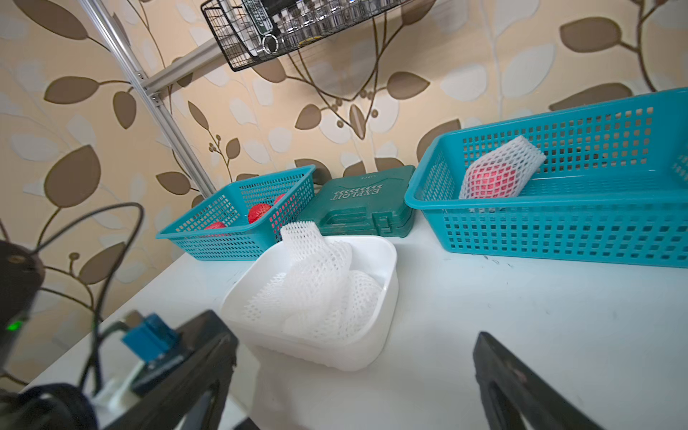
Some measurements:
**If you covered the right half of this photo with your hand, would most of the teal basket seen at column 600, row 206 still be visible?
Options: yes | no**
no

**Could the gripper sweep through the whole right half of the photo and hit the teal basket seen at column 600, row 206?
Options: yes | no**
yes

